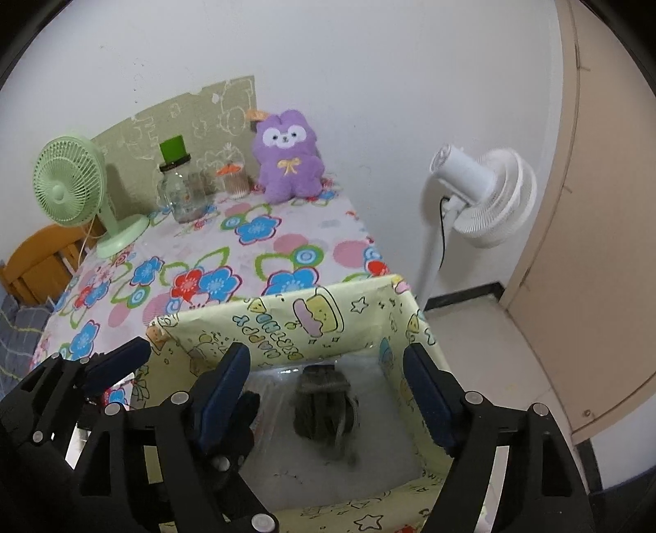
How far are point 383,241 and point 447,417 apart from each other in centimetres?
76.4

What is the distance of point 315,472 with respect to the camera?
0.154 metres

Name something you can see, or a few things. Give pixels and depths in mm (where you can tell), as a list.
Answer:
- wooden chair (36, 262)
- white floor fan (484, 192): 492 mm
- yellow cartoon-print fabric box (328, 315): 181 mm
- purple plush toy (289, 158): 452 mm
- green lid (174, 149): 378 mm
- grey cord (324, 404)

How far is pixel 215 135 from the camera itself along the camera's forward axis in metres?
0.488

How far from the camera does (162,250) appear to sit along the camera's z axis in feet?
1.347

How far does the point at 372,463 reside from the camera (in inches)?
6.08

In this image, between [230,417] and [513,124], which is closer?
[230,417]

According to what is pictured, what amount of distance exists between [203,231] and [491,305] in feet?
4.398

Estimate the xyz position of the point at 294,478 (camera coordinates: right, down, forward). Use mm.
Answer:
(-25, 153, 151)

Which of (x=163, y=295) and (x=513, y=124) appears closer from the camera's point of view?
(x=163, y=295)

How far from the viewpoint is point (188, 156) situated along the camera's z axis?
0.409m

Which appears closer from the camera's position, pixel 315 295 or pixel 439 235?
pixel 315 295

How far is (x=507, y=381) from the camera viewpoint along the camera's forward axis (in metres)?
0.839

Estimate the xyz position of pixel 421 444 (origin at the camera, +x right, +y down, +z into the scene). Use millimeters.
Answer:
(67, 114, 141)

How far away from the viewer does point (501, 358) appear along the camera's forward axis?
3.027ft

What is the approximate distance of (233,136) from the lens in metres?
0.501

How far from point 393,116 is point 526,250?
33.71 inches

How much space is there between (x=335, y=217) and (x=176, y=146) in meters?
0.348
